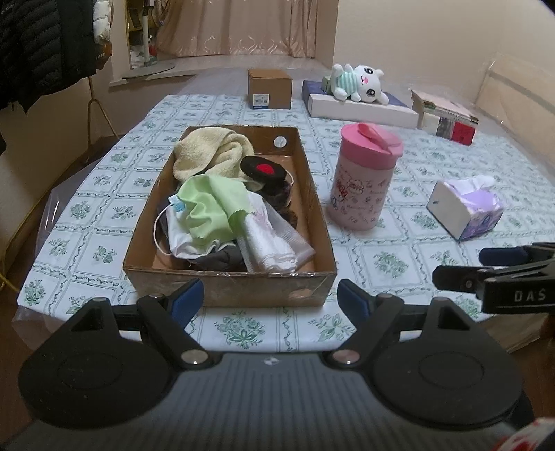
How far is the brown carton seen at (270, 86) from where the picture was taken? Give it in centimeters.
70.9 cm

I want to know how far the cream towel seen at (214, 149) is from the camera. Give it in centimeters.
39.4 cm

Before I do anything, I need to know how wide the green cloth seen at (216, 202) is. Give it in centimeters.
7.0 cm

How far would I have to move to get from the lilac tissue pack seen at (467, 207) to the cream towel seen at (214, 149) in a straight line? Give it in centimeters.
41.8 cm

